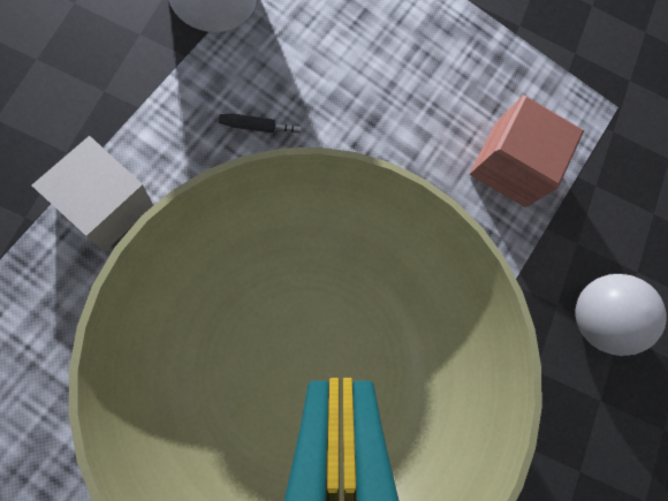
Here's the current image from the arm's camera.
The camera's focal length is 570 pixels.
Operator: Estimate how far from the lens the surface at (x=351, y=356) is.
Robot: 10.6 inches
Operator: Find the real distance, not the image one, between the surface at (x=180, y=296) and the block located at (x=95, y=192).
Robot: 2.2 inches
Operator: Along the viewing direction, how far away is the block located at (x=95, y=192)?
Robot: 9.5 inches
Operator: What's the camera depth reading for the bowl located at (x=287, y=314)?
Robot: 10.6 inches
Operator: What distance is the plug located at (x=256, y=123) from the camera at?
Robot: 11.2 inches
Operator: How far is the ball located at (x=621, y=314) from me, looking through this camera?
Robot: 10.3 inches
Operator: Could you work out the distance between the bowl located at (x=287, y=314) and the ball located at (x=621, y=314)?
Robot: 6.1 inches
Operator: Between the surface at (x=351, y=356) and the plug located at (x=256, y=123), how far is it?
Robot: 4.9 inches
